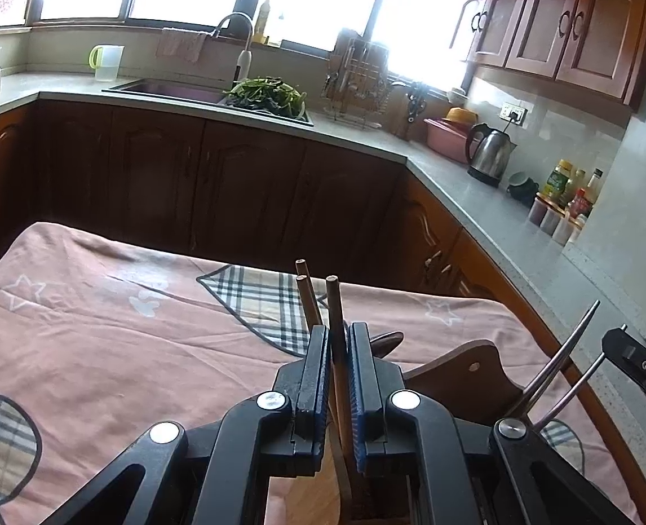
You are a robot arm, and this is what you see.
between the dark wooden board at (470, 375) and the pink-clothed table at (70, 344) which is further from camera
pink-clothed table

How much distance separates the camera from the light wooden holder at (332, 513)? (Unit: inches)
5.1

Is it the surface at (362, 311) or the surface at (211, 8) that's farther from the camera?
surface at (211, 8)

